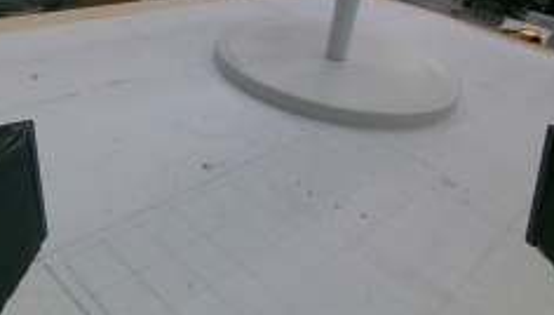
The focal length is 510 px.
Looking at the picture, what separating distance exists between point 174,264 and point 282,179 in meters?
0.09

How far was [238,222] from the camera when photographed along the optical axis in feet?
0.83

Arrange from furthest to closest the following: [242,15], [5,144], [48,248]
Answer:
[242,15] > [48,248] > [5,144]

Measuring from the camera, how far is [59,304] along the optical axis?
0.19 metres

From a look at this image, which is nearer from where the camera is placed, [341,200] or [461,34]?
[341,200]

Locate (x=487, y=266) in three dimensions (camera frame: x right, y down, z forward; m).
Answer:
(0.101, 0.052, 0.260)

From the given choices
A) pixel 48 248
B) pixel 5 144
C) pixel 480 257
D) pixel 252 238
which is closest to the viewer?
pixel 5 144

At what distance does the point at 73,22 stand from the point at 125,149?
0.759 feet

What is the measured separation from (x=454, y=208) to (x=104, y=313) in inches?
7.81

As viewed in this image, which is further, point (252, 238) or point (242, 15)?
point (242, 15)

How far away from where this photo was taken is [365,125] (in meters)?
0.37

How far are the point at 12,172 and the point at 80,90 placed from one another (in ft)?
0.95

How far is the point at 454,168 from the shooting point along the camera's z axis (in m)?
0.34

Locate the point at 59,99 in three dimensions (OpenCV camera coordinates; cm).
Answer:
(-14.4, -3.8, 32.5)

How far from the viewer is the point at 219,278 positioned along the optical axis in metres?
0.22

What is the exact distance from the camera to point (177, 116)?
334 mm

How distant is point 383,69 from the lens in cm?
44.2

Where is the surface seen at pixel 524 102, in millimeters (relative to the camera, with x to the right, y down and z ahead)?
(220, -50, 470)

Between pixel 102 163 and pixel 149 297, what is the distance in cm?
9.9

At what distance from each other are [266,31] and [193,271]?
308 millimetres

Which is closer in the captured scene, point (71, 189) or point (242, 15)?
point (71, 189)

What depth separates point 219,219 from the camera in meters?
0.25

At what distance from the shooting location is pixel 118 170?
0.891 feet
